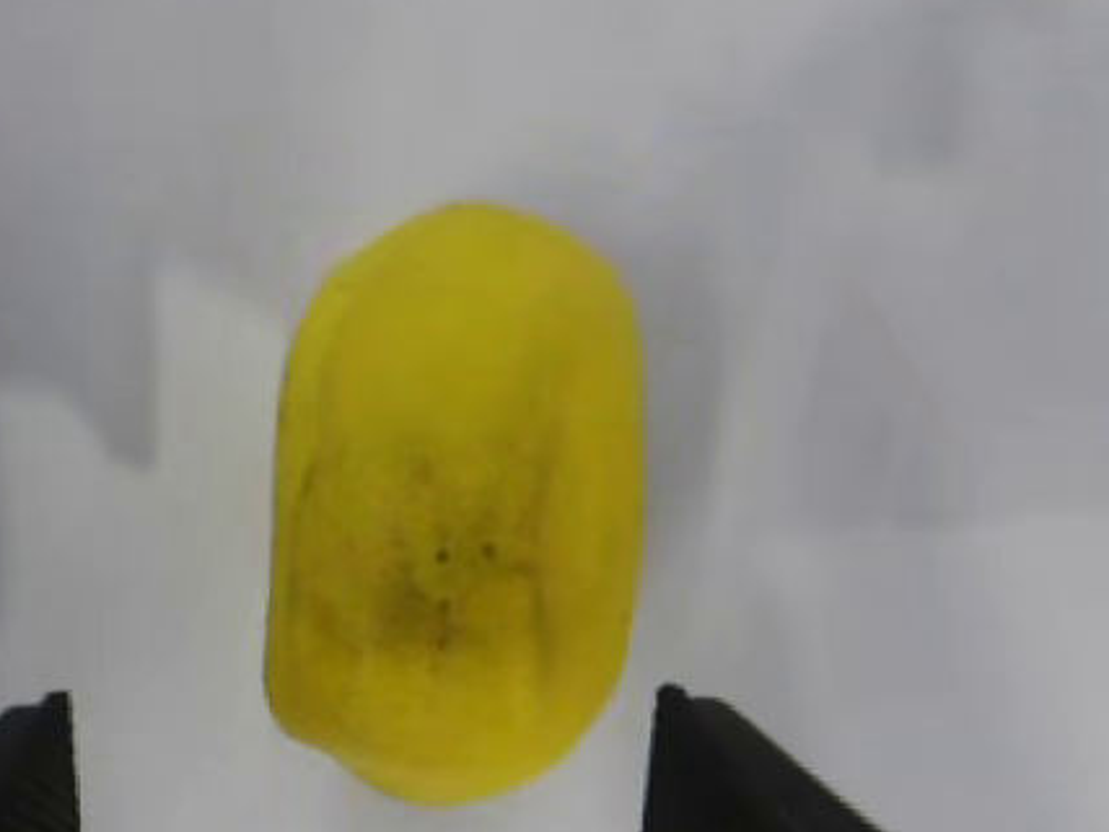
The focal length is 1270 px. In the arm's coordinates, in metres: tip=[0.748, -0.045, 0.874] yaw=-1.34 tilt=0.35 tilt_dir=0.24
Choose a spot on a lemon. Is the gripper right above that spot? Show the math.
Lemon: pixel (459, 501)
Spot straight below the gripper: (354, 747)
Gap right in the image ≈ 0.011 m
Gap up in the image ≈ 0.026 m
Image right, in the arm's axes = (cos(yaw), sin(yaw)) = (cos(-1.34), sin(-1.34)) = (0.229, -0.973)
Image up, in the arm's axes = (-sin(yaw), cos(yaw)) = (0.973, 0.229)
Move = gap right * image right + gap up * image up = 0.011 * (0.229, -0.973) + 0.026 * (0.973, 0.229) = (0.028, -0.005) m
Target = tip + move = (0.748, -0.045) + (0.028, -0.005) = (0.776, -0.050) m
Distance to move = sqrt(0.028^2 + (-0.005)^2) = 0.028 m
Lined up (within 0.02 m)? 0.028 >= 0.02, so no
